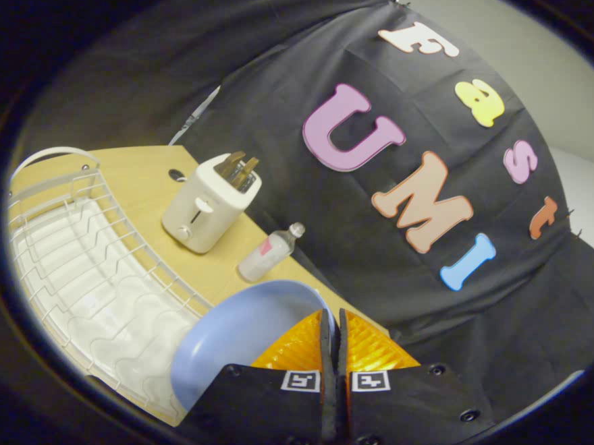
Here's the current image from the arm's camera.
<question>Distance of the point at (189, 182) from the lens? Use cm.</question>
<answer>36.0</answer>
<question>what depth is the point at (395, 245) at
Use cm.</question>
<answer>73.4</answer>
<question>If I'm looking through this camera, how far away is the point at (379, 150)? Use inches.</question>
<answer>26.3</answer>
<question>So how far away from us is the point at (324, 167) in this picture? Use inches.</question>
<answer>28.3</answer>
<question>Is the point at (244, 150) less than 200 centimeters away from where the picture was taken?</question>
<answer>yep</answer>
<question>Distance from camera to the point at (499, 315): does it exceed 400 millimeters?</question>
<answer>yep</answer>
